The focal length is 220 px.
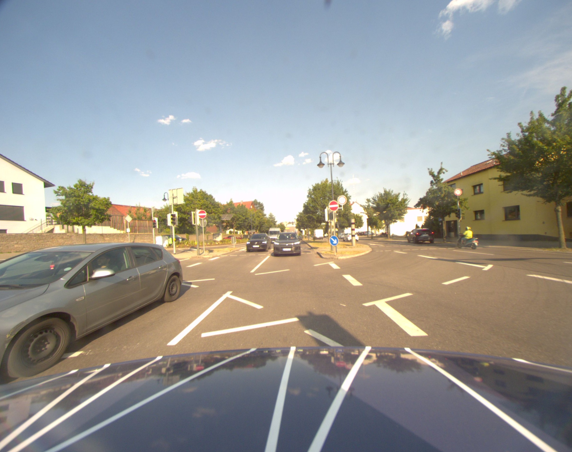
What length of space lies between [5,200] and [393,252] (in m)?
43.4

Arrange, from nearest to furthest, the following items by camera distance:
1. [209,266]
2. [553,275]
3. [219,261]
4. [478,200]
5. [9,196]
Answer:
[553,275], [209,266], [219,261], [478,200], [9,196]

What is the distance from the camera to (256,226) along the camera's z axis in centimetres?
6225

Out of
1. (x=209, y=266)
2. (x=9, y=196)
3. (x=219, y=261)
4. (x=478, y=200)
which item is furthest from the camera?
(x=9, y=196)

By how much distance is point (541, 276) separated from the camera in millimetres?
6958

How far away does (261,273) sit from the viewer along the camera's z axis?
937cm

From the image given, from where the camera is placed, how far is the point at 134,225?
131 feet

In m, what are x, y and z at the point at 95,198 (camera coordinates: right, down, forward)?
(-18.00, -2.59, 21.83)

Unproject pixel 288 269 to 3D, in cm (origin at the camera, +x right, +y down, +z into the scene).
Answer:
(15, 200, 1020)

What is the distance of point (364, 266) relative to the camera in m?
10.4

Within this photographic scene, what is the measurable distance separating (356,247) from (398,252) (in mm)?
5462

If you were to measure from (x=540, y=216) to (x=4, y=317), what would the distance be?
91.8 feet

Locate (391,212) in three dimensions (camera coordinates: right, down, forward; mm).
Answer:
(16438, -2033, 34232)

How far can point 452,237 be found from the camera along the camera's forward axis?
27.5 m

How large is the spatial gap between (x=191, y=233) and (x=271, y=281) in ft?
160

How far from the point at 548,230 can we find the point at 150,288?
1074 inches

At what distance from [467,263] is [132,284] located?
12.8 m

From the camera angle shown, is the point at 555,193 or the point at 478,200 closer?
the point at 555,193

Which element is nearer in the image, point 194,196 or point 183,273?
point 183,273

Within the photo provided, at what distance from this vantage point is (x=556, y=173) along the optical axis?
1197 centimetres

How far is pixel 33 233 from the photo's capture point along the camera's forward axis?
26271 millimetres

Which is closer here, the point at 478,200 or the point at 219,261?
the point at 219,261

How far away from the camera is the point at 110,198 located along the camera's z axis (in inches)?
926
